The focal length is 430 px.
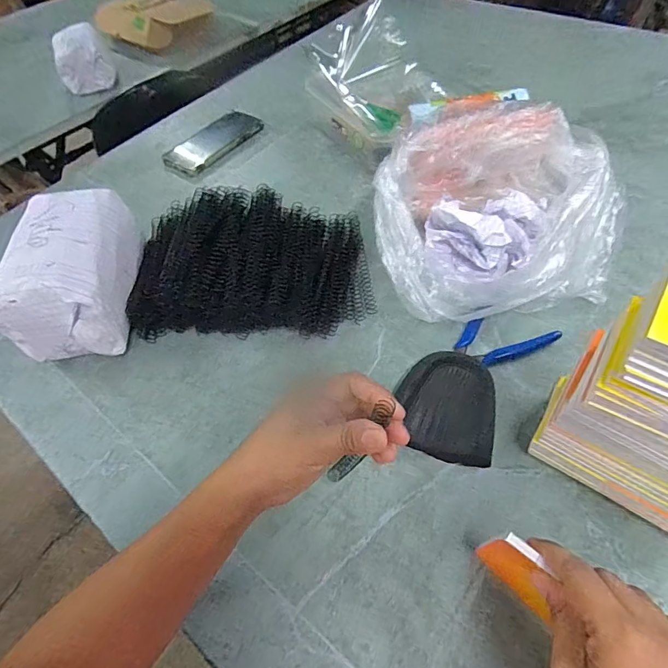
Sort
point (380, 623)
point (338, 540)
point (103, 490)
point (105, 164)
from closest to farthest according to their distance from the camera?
point (380, 623) → point (338, 540) → point (103, 490) → point (105, 164)

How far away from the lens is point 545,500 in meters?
0.364

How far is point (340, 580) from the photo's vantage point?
13.55 inches

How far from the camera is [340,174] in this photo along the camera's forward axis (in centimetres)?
66.2

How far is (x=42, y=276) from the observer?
16.42 inches

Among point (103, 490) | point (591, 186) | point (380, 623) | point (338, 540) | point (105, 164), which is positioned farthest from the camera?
point (105, 164)

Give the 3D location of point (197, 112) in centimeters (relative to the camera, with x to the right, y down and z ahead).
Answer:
(-26.0, -42.1, 81.2)

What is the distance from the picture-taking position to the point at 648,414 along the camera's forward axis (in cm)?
26.0

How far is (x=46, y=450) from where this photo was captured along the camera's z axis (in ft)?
1.410

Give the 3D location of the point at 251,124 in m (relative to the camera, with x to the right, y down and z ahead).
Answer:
(-0.149, -0.377, 0.769)

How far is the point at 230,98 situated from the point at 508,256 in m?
0.631

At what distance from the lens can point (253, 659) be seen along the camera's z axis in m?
0.321

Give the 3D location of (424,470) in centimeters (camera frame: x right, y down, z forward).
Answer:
(8.2, 12.5, 38.7)

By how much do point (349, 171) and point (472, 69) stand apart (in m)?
0.387

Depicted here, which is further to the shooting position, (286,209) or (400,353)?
(286,209)

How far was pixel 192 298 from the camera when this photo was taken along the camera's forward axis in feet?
1.647

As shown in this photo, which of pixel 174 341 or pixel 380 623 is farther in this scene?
pixel 174 341

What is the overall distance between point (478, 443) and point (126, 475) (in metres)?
0.332

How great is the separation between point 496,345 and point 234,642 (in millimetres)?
363

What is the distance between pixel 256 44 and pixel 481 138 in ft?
4.277

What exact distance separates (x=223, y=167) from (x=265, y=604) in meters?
0.632

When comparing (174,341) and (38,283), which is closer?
(38,283)

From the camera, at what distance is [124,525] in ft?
1.273
